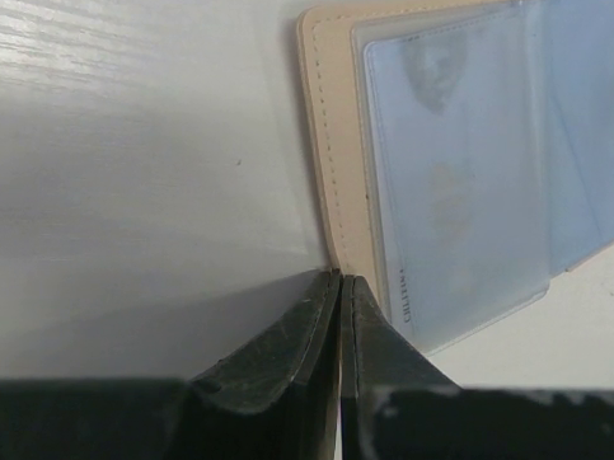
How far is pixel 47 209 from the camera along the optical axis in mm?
119

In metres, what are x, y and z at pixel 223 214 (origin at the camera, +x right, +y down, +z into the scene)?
(-0.020, -0.004, 0.137)

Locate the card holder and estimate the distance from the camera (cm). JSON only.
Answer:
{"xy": [340, 130], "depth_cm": 14.4}

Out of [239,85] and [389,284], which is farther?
[389,284]

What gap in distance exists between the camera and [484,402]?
33 mm

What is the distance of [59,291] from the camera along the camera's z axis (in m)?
0.12

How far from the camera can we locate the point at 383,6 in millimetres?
146

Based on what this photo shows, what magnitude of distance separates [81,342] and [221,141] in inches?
2.16

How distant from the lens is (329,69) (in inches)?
5.52

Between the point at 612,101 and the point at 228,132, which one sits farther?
the point at 612,101

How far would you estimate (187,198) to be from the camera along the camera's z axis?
13.3cm

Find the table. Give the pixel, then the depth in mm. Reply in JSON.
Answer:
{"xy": [6, 104], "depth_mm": 112}

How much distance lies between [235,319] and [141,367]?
0.97 inches

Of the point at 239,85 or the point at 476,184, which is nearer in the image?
the point at 239,85

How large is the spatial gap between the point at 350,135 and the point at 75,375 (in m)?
0.09

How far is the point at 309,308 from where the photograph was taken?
0.11m

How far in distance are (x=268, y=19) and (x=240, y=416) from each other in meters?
0.11

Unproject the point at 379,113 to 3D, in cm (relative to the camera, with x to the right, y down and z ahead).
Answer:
(2.0, -3.2, 14.9)

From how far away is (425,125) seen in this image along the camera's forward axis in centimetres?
15.7
